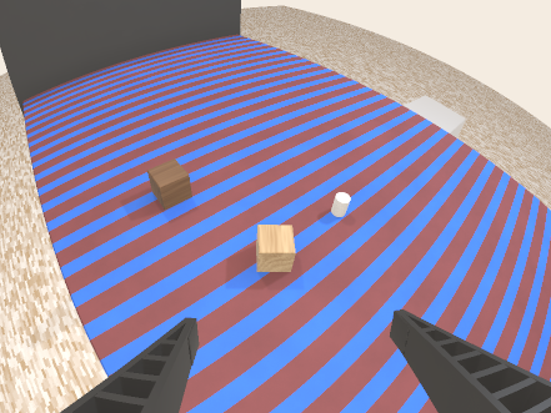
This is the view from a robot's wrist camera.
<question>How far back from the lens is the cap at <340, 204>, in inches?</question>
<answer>13 in</answer>
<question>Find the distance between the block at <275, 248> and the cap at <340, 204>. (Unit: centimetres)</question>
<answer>10 cm</answer>
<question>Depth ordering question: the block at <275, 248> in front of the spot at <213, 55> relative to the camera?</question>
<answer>yep</answer>
